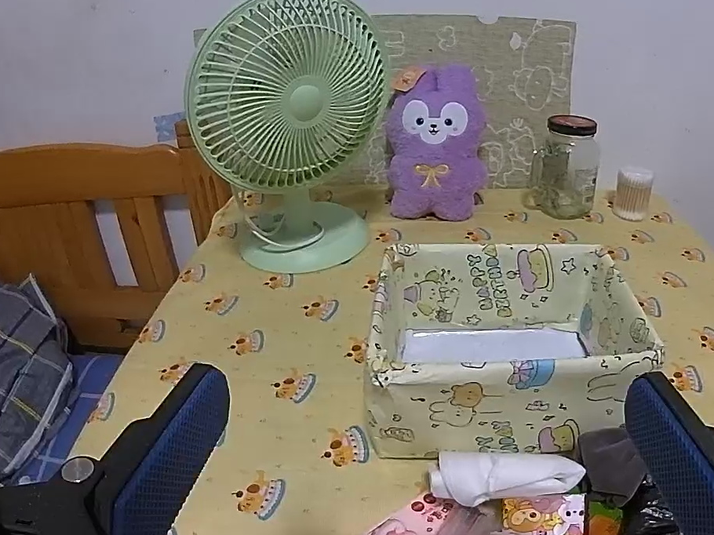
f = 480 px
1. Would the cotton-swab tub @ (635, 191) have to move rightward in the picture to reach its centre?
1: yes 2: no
2
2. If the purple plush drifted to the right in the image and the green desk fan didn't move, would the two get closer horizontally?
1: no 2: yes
1
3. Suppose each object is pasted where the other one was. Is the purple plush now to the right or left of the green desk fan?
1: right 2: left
2
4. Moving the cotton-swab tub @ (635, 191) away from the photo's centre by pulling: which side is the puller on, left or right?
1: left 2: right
2
